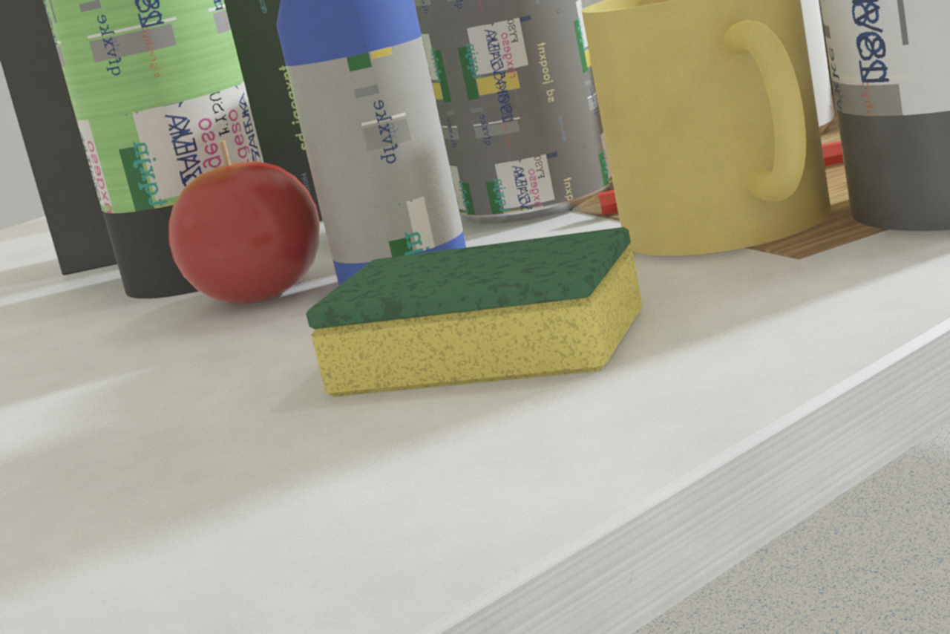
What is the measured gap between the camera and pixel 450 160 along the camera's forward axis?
657 millimetres

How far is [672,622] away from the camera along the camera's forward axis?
2133 mm

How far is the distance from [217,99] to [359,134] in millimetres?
118

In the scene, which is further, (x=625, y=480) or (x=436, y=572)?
(x=625, y=480)

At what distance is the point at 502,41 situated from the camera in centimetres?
62.2

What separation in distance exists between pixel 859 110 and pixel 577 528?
238 mm

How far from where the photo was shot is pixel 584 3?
165.14 inches

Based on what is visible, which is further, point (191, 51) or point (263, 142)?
point (263, 142)

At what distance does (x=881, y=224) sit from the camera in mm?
510

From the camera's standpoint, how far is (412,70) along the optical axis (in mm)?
554

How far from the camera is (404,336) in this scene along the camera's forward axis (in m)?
0.442

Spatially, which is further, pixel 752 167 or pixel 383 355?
pixel 752 167

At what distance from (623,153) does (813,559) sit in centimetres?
180.6

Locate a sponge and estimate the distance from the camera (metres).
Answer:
(478,314), 0.433 metres

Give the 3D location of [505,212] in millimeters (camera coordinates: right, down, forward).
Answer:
(13, -46, 644)

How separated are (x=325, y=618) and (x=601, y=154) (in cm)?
38.2

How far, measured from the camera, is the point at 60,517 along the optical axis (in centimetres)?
40.3

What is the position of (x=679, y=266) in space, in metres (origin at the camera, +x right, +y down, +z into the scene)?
(0.072, -0.018, 0.522)
